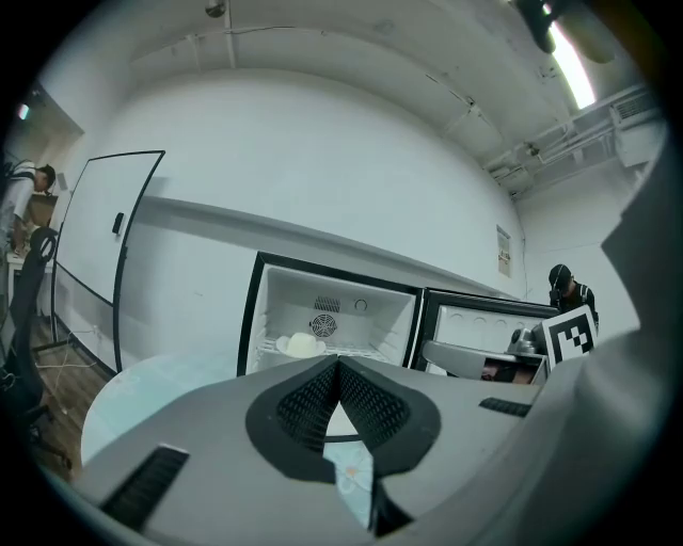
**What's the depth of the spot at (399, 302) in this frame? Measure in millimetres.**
About 437 mm

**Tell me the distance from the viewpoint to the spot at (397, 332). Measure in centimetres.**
About 42.5 cm

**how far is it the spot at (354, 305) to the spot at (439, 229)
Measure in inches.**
About 38.4 in

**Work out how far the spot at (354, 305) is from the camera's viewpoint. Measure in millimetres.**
About 578 mm

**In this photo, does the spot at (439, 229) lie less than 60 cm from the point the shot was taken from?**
No

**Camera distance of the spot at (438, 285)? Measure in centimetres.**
About 120.5 cm

